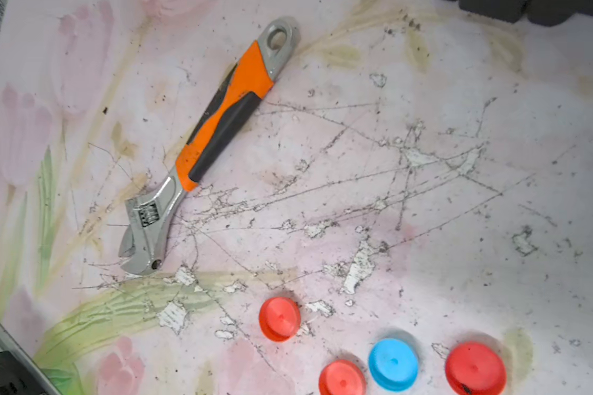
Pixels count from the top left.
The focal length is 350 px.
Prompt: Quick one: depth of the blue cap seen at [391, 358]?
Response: 19.6 cm

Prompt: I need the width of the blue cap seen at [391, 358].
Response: 2.6 cm

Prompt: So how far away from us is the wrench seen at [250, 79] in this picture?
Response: 22.6 cm

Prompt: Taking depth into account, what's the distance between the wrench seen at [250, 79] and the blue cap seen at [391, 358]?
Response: 17.9 cm

